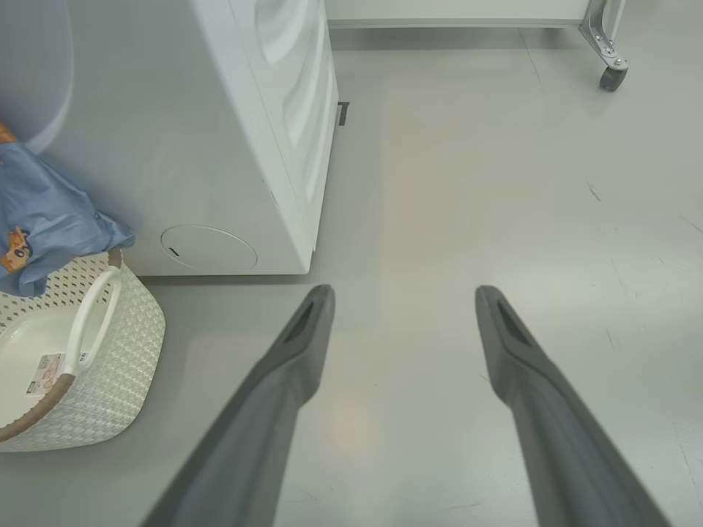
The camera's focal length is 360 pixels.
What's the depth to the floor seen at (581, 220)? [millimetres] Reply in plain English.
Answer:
Estimated at 564 mm.
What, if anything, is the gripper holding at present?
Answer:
The gripper is not holding anything; its fingers are open and empty.
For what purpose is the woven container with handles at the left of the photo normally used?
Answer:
It is normally used for holding and carrying items such as laundry.
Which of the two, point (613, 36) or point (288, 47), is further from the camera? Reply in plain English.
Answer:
The farther one is point (613, 36).
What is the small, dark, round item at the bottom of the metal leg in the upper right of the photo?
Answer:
It is a caster wheel.
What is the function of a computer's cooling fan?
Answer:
A cooling fan moves air through the computer to carry heat away from its components.
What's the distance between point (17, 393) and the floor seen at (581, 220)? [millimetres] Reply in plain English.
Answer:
Approximately 866 mm.
